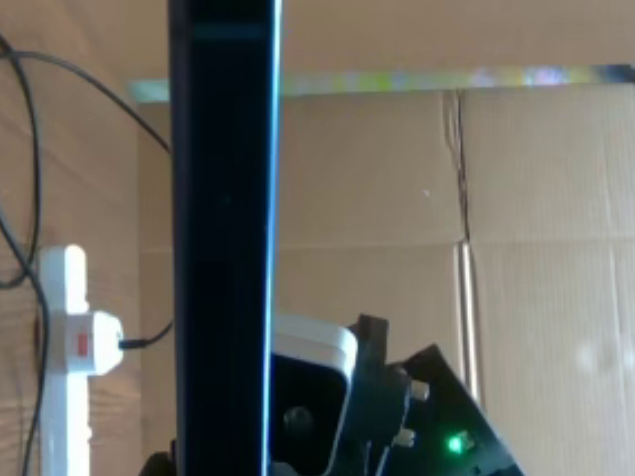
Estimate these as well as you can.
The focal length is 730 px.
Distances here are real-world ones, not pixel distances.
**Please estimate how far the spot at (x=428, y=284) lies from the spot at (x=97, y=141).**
47.3 centimeters

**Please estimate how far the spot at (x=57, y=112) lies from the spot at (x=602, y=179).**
71.9 centimeters

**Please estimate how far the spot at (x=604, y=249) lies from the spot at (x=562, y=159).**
13.0 centimeters

